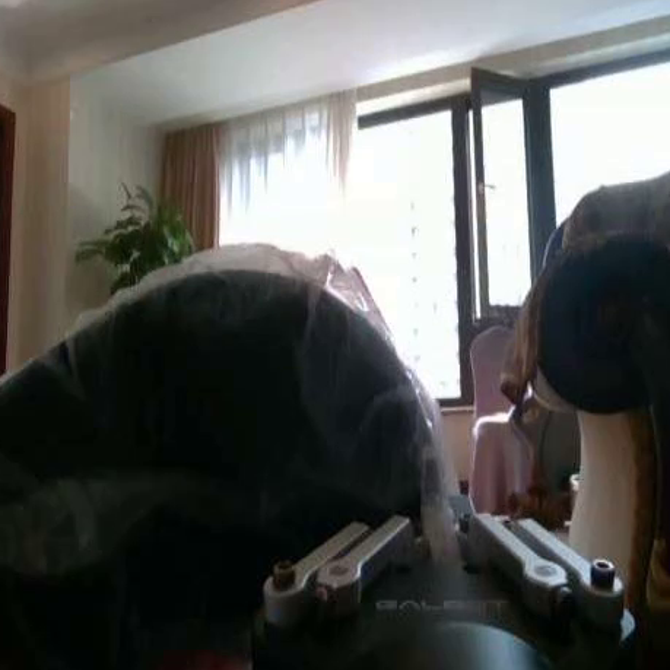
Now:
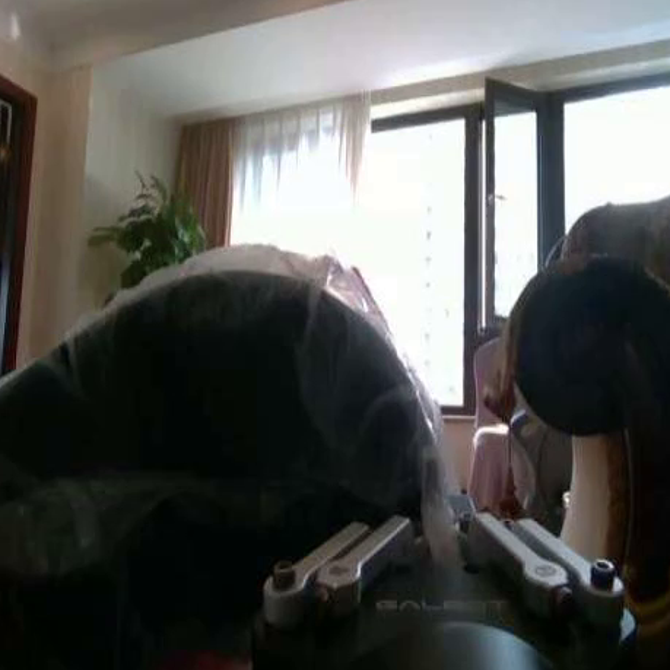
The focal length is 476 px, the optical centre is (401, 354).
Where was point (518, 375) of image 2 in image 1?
[541, 358]
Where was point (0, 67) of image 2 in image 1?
out of view
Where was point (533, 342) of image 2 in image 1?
[554, 323]
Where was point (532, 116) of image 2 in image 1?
[518, 103]
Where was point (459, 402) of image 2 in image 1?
[455, 394]
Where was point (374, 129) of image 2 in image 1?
[361, 126]
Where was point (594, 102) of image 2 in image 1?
[580, 87]
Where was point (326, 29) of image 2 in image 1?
[309, 27]
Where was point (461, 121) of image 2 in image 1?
[448, 113]
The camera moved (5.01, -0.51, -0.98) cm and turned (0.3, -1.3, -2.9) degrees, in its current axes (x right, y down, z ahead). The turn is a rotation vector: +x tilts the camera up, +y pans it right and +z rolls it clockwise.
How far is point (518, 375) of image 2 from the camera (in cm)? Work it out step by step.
Match in image 1: (541, 358)
Lens distortion: small
With the camera's turn undone = (541, 358) rotated by (-0.3, 1.3, 2.9) degrees = (552, 368)
Shift in x = 552 − 518 = 34 px
Pixels from centre = 552 − 401 = 151 px
Depth = (focal length × move right − pixels from centre × move ahead) / shift = (476 × 5.01 − 151 × (-0.98)) / 34 = (2384.76 − (-147.98)) / 34 = 2532.74 / 34 = 74.5 cm
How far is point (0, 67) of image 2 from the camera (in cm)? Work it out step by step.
Match in image 1: out of view, so can't triangulate
Estimated depth ≈ 306.3 cm
